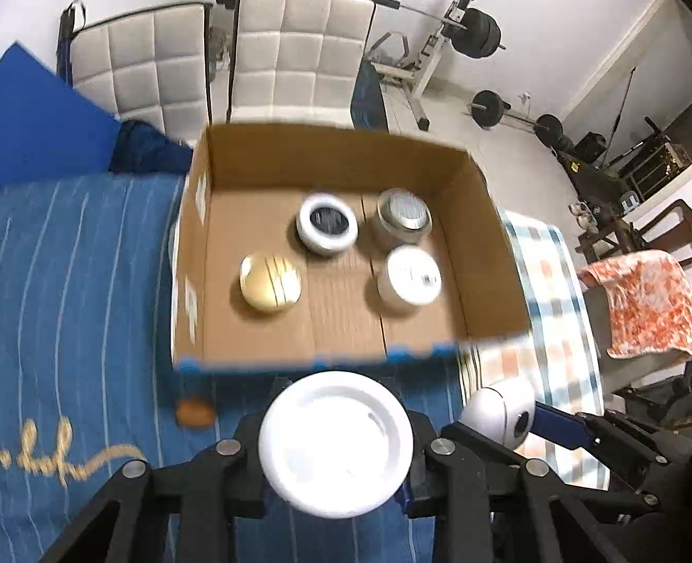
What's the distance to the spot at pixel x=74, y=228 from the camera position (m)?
0.307 m
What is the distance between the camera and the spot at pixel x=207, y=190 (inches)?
13.9 in
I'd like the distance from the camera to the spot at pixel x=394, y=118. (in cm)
173.1 cm
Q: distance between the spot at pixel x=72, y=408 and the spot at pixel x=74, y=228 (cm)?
23.2 cm
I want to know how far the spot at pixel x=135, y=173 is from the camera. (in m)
0.631 m
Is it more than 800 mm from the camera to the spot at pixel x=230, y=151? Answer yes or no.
no
